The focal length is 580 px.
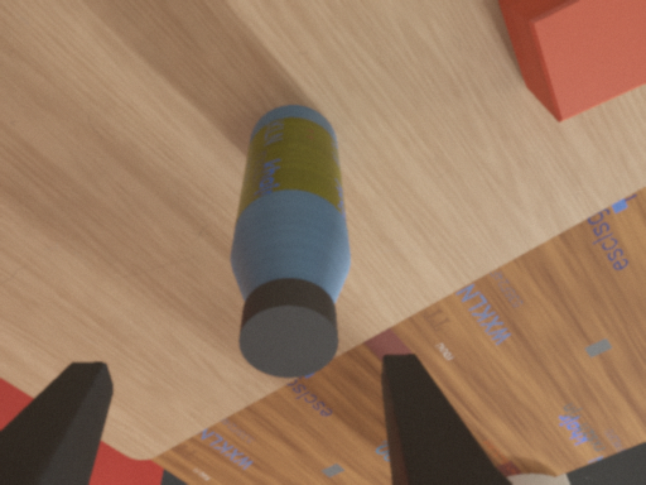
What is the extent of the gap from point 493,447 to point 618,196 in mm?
218

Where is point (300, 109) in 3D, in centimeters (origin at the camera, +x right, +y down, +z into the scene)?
(-1.0, -6.2, 27.1)

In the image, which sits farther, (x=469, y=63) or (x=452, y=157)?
(x=452, y=157)

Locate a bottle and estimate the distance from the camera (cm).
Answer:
(290, 244), 18.7 cm

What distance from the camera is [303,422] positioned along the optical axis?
0.409 meters

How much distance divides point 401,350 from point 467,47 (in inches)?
7.56

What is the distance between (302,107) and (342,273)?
0.106 metres

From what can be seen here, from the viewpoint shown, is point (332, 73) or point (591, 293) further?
point (591, 293)

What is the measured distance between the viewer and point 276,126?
0.255 metres

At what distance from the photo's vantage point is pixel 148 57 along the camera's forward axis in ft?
0.852

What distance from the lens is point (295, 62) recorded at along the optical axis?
26.3cm

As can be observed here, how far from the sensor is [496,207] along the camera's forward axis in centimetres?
31.1

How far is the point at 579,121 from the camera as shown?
284 mm

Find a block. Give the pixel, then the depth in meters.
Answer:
[578, 49], 0.218 meters

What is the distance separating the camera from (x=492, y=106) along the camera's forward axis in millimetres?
278

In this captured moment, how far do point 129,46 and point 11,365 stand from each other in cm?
22.7

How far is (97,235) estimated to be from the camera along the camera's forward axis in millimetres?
313

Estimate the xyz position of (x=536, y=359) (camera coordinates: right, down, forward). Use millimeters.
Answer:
(140, 76, 380)

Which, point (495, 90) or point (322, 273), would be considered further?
point (495, 90)
